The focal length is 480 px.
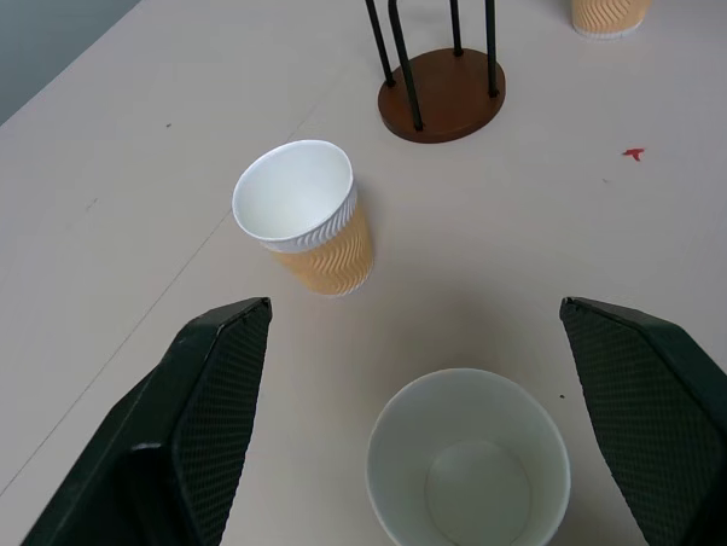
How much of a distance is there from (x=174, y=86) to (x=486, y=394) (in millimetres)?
480

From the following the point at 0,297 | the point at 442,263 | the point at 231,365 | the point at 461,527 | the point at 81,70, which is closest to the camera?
the point at 231,365

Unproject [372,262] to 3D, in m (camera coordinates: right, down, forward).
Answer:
(0.006, -0.007, 0.330)

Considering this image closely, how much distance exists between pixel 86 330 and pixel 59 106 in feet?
1.145

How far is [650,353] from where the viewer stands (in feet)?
0.235

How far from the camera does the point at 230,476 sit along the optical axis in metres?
0.078

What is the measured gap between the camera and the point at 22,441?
1.121 ft

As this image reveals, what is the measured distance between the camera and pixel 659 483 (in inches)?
2.77

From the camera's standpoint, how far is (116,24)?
64.3 centimetres

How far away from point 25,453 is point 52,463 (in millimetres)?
28

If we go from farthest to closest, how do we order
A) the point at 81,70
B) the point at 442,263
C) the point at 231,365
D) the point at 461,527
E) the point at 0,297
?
the point at 81,70 > the point at 0,297 > the point at 442,263 > the point at 461,527 > the point at 231,365

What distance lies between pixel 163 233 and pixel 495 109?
0.291 metres

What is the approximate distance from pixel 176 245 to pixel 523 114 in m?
0.295

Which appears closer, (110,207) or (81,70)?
(110,207)

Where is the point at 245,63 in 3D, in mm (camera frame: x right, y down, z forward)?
(-123, -220, 498)

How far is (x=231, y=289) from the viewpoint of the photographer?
0.355 meters

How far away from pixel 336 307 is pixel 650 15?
0.342 meters

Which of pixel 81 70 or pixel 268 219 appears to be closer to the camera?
pixel 268 219

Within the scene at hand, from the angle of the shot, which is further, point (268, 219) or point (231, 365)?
point (268, 219)

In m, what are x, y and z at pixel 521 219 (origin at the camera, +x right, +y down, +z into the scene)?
(0.105, -0.036, 0.316)

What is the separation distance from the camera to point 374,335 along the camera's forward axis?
30.6cm

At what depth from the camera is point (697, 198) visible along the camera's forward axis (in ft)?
0.943

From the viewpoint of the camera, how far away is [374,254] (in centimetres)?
33.6
